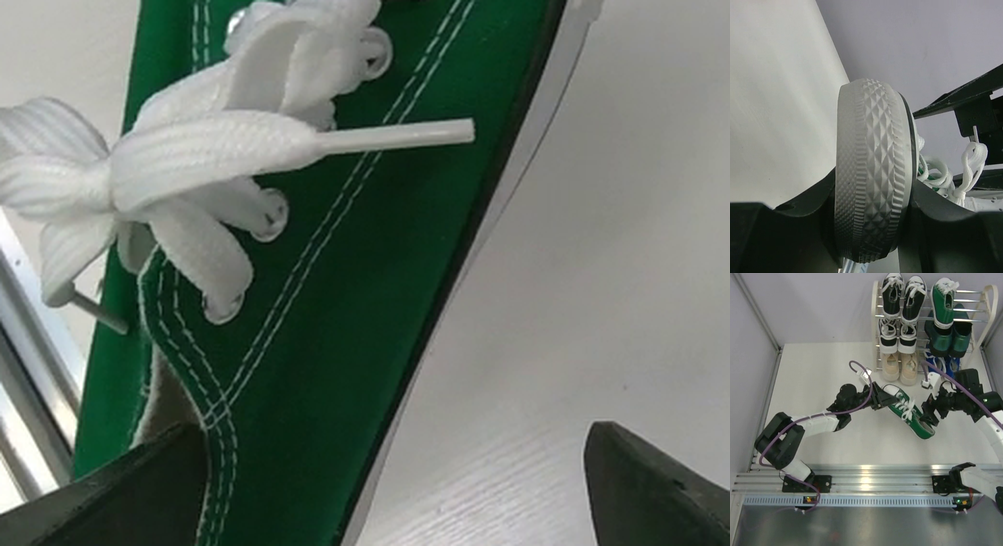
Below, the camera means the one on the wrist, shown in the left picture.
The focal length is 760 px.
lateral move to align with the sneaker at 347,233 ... left: 0.3 inches
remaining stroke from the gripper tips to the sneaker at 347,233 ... 1.0 inches
